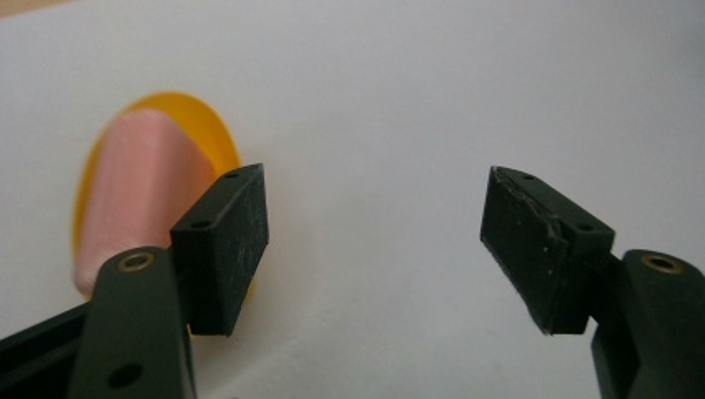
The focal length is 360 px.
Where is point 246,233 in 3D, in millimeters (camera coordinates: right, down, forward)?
(-28, 9, 95)

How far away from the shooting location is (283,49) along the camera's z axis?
0.292 meters

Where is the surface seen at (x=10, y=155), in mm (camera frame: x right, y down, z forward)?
(-215, -28, 226)

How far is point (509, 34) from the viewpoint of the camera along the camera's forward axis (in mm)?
324

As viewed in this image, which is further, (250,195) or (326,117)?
(326,117)

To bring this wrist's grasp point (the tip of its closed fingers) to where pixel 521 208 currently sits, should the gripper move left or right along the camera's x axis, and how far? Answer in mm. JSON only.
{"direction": "right", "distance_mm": 37}

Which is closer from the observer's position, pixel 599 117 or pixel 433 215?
pixel 433 215

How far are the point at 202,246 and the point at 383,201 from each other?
16.4 cm

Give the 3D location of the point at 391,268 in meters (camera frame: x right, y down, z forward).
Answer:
(0.023, 0.040, 0.210)

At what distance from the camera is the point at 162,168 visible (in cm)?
13.9

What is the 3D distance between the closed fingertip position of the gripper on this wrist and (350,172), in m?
0.133

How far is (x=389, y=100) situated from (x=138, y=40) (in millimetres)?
203

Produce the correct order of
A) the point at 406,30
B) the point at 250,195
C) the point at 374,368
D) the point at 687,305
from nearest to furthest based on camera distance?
the point at 687,305
the point at 250,195
the point at 374,368
the point at 406,30

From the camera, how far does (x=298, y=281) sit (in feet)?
0.663

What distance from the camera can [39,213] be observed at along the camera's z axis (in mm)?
209

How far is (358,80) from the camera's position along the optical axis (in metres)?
0.282

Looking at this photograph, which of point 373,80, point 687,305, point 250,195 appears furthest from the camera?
point 373,80

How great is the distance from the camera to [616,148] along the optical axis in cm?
27.0

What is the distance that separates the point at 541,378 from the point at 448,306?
0.192 ft

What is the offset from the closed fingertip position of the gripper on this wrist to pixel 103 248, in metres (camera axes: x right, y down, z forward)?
(-0.091, 0.022, 0.016)

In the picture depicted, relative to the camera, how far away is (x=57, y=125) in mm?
239

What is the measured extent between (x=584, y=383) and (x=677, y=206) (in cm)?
15.2

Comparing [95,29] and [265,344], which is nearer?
[265,344]

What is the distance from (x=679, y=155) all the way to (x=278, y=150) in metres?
0.299

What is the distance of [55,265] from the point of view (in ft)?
0.641

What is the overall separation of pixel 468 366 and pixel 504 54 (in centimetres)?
25.6

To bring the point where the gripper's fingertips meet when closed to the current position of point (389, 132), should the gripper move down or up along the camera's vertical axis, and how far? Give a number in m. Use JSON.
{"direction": "up", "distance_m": 0.044}
